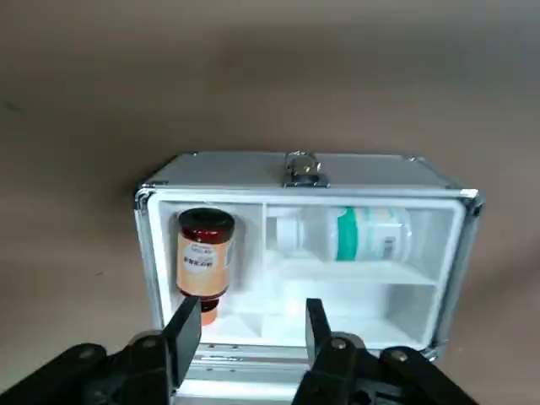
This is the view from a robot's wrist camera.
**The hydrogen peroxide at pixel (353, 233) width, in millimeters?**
40 millimeters

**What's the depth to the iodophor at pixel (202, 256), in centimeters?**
24.4 centimeters

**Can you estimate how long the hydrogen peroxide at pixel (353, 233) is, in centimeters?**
9.8 centimeters

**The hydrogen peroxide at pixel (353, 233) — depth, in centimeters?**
23.5 centimeters

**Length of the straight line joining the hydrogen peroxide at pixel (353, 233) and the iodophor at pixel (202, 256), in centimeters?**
11.2 centimeters

